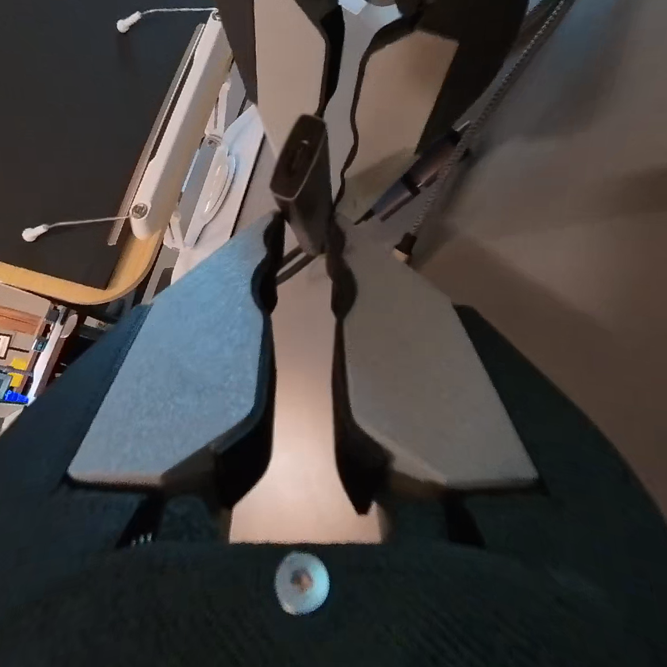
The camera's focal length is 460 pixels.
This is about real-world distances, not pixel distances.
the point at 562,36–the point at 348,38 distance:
21.0 cm.
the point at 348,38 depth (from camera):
33.2 cm.
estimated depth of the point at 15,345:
447.1 cm.
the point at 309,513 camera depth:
22.4 cm.
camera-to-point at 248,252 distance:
10.8 cm.
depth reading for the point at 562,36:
17.4 cm.
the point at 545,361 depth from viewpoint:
15.1 cm.
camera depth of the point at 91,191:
34.6 cm.
